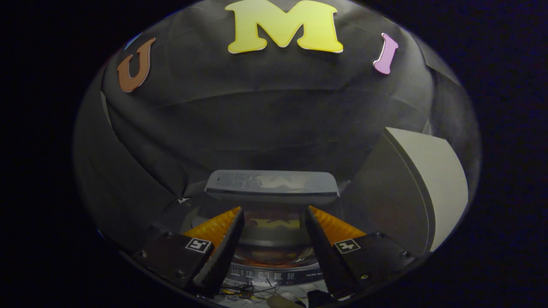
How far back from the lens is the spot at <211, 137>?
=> 58.7 cm
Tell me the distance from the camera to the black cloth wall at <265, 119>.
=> 53.5 cm
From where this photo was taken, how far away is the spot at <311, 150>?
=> 72.2 cm
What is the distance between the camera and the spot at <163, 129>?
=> 48.7 cm
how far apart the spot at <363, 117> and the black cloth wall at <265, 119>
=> 46.2 cm
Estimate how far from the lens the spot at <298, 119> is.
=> 54.4 cm
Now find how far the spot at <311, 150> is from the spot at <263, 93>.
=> 42.8 cm
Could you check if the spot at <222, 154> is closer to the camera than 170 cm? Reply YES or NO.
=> YES
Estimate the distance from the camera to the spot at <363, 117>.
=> 54.4 cm
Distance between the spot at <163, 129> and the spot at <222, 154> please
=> 36.4 cm
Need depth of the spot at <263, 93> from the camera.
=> 43.1 cm
